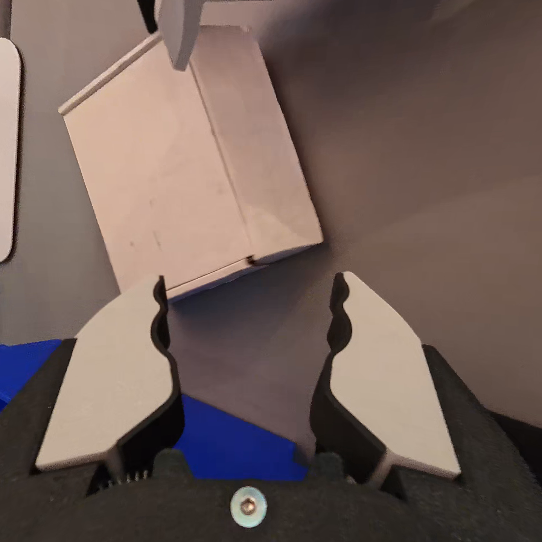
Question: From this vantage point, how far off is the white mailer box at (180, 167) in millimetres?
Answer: 191 mm, roughly.

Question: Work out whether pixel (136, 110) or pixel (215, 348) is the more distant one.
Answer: Pixel (215, 348), I'd say.

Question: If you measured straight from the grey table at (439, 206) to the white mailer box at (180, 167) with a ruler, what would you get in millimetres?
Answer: approx 163 mm

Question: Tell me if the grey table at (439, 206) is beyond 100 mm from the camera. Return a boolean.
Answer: true

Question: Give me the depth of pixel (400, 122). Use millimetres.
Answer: 206 mm or so.

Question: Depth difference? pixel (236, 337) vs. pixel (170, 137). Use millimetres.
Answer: The gap is 50 mm.

